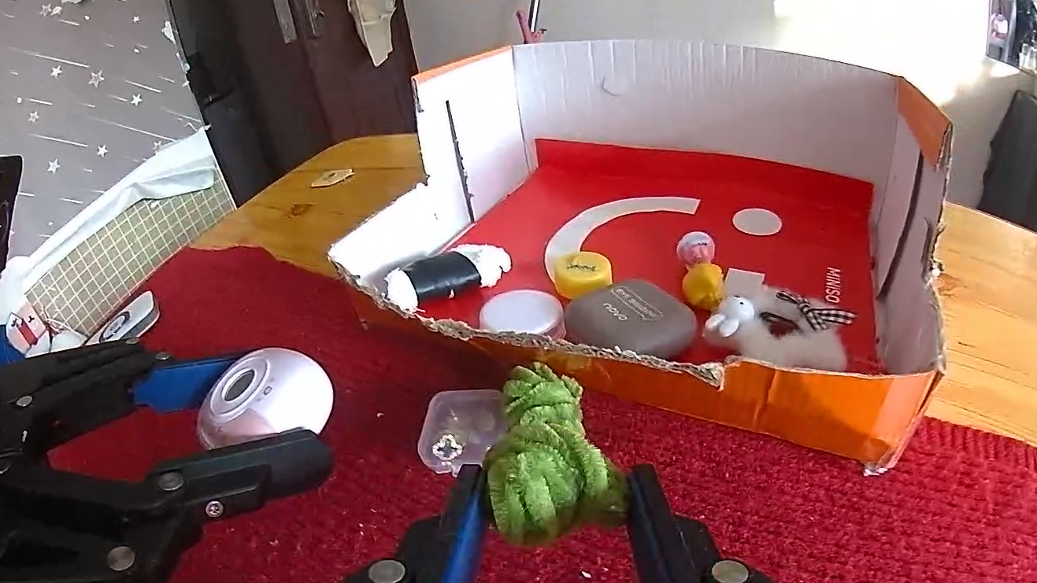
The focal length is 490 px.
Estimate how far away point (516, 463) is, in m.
0.107
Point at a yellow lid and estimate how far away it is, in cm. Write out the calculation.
Location: (581, 271)
Endpoints: (554, 282), (609, 261)
Size in pixels = √((609 − 554)² + (282 − 261)²) = 59 px
Actual size ≈ 3.0 cm
Distance from the camera = focal length × actual size ÷ size in pixels = 490 × 3.0 ÷ 59 = 24.9 cm
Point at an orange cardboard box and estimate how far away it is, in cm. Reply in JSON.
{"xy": [761, 104], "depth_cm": 25.6}
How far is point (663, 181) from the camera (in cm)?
32.1
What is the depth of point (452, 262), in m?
0.243
